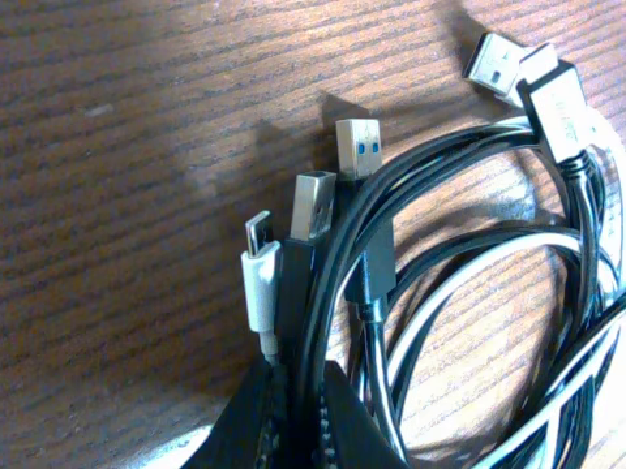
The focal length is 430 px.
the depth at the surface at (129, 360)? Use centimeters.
8.1

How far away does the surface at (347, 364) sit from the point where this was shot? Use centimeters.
10.4

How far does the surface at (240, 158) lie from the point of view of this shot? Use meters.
0.085

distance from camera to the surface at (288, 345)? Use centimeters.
8.2

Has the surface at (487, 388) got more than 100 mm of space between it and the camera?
yes

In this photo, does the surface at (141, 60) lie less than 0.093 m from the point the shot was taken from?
yes

